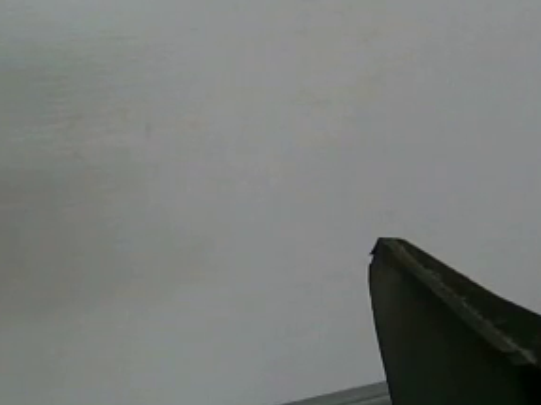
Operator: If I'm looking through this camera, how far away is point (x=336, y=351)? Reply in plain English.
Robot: The range from the camera to point (x=336, y=351) is 50.4 centimeters.
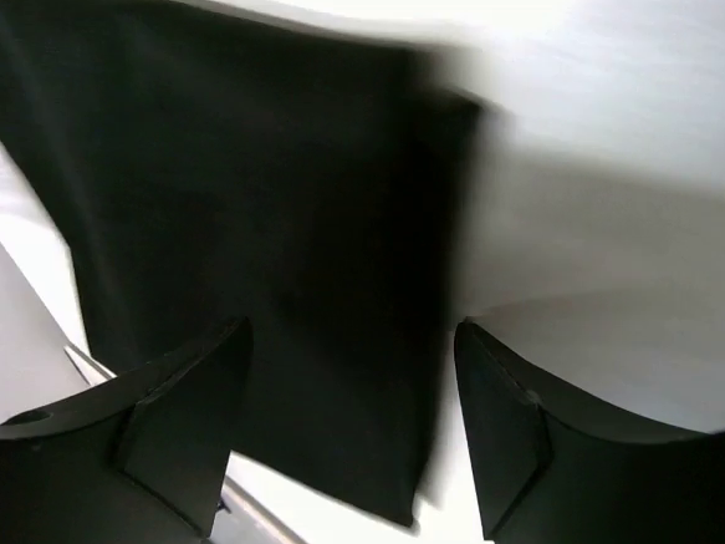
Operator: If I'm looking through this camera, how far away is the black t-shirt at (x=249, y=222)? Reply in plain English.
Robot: The range from the camera to the black t-shirt at (x=249, y=222) is 16.9 centimeters.
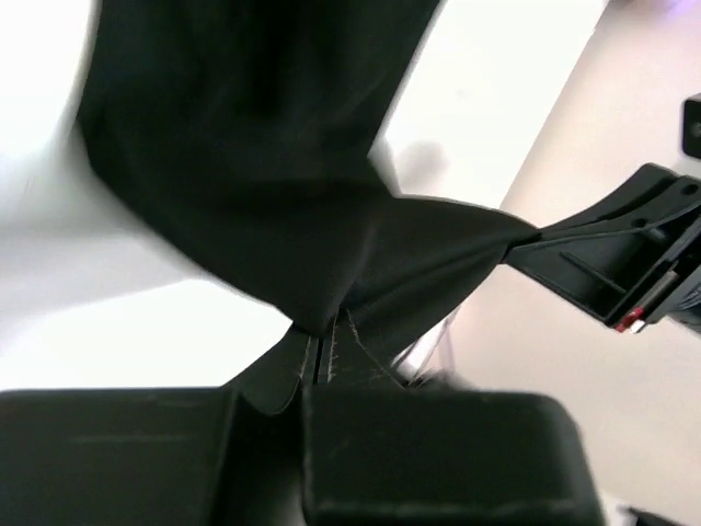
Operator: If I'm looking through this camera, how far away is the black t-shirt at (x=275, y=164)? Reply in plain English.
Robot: The range from the camera to the black t-shirt at (x=275, y=164) is 22.7 centimeters.
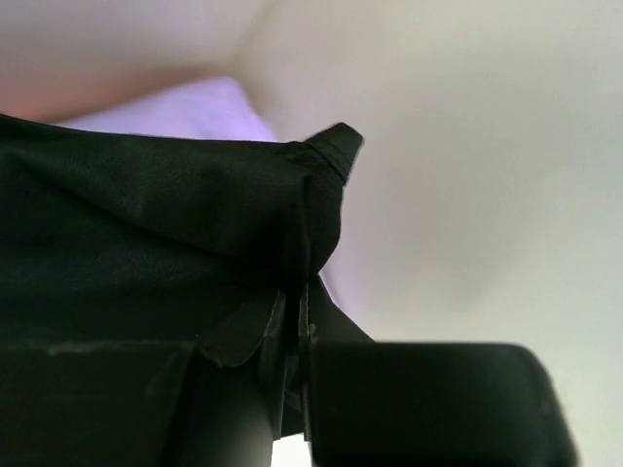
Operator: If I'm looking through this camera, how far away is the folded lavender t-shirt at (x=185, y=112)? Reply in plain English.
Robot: The range from the camera to the folded lavender t-shirt at (x=185, y=112) is 28.6 centimeters.
